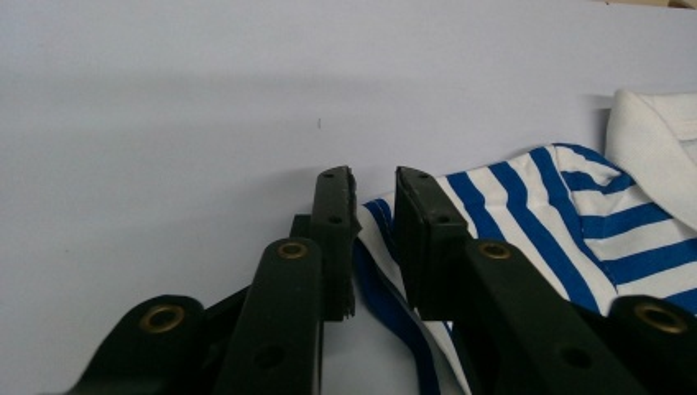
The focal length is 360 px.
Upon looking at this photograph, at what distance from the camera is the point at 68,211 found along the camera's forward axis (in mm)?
89

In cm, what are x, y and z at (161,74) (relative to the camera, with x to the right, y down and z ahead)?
(-5.8, -3.8, 11.0)

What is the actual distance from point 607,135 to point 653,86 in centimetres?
7.1

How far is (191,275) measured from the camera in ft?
0.304

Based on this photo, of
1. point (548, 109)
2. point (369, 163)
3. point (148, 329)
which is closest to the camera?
point (148, 329)

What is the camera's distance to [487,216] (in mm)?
129

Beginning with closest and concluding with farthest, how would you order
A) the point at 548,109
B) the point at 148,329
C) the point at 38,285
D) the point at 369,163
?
the point at 148,329 < the point at 38,285 < the point at 369,163 < the point at 548,109

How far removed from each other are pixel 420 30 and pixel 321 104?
0.064 metres

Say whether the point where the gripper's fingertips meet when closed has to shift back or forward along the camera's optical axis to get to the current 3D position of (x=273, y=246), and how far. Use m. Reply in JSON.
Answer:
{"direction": "back", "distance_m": 0.040}

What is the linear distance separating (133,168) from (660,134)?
0.208m

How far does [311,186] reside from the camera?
0.113 meters

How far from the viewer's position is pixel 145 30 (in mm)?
114

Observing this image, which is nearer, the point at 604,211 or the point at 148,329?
the point at 148,329

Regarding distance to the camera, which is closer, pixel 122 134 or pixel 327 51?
pixel 122 134

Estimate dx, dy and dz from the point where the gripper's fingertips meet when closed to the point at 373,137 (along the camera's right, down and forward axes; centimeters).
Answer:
(-0.1, -2.3, 1.5)

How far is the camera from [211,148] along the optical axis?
0.350ft

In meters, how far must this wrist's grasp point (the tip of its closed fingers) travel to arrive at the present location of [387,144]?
0.027

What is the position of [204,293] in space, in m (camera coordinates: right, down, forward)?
(-0.037, 0.025, 0.092)

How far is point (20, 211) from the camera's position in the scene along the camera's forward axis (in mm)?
86

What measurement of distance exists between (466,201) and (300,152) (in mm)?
61

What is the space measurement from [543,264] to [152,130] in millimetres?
134

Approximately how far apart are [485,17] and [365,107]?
0.092 m

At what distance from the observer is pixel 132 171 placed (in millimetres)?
97

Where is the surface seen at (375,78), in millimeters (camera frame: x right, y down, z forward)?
(10, -46, 137)

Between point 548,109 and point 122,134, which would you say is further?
point 548,109

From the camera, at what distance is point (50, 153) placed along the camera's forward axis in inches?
3.63

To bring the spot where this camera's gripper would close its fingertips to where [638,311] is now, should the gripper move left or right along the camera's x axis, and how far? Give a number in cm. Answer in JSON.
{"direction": "right", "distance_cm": 3.5}
